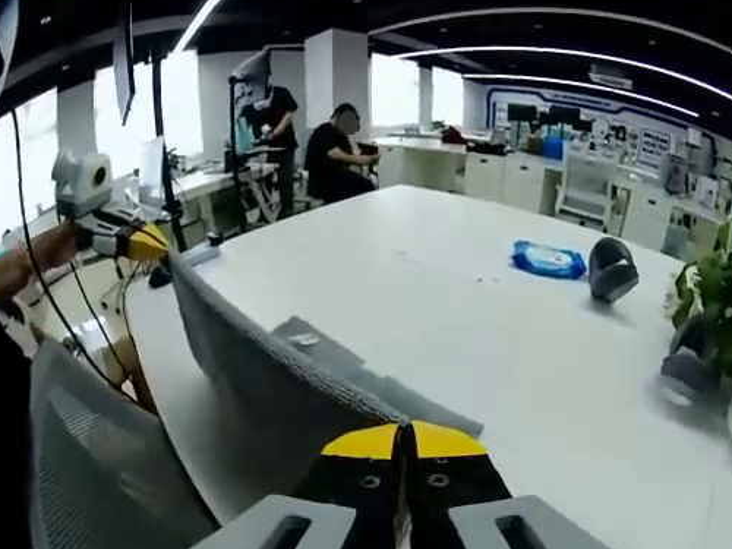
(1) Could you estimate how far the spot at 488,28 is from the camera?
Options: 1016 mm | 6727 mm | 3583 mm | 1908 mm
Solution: 3583 mm
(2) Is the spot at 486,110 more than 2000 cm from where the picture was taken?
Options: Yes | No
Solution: No
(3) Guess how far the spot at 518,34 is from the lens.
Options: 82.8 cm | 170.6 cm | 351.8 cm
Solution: 351.8 cm
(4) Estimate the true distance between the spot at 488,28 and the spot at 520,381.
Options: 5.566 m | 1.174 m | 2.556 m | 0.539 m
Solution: 5.566 m
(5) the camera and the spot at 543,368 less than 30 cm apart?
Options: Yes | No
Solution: No
